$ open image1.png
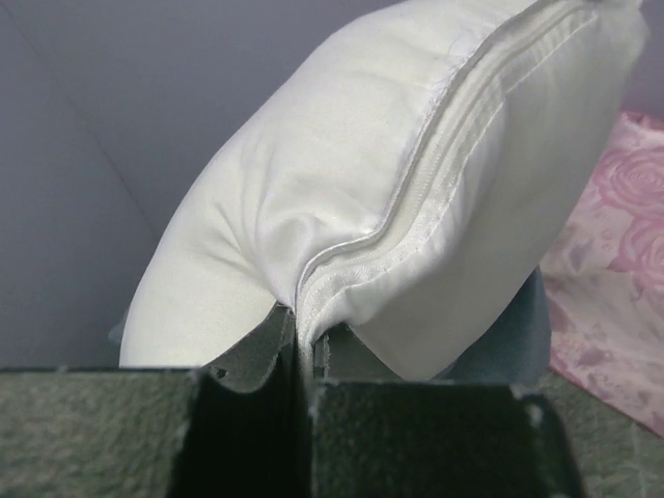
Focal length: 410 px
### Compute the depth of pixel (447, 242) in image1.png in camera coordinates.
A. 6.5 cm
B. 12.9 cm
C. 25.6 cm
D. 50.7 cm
B. 12.9 cm

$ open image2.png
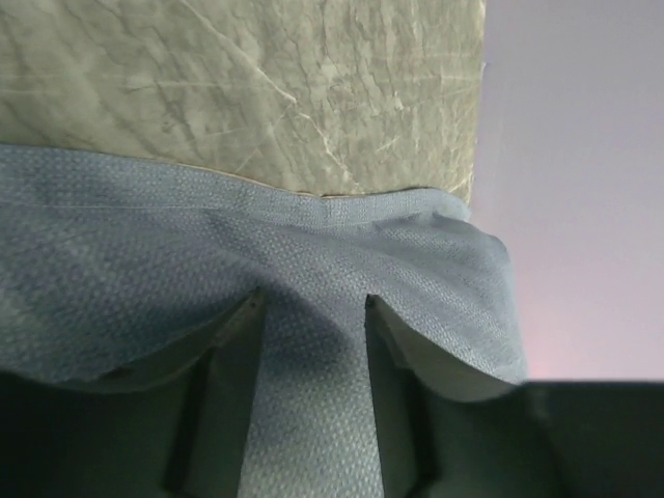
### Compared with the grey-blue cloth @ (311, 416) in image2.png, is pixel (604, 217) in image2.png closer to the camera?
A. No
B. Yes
A. No

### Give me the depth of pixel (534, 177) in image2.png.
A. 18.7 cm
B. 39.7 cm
B. 39.7 cm

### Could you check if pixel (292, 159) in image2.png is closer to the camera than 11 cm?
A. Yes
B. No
B. No

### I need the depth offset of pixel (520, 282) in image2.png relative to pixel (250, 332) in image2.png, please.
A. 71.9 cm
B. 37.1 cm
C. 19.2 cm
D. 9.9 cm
B. 37.1 cm

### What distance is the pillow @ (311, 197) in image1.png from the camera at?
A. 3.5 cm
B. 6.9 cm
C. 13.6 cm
C. 13.6 cm

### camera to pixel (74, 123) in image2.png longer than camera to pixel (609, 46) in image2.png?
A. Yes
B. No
B. No

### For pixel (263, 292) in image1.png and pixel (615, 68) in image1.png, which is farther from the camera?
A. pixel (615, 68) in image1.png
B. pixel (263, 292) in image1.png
A. pixel (615, 68) in image1.png

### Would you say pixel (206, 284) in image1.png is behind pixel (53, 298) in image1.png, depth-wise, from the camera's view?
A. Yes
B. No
B. No

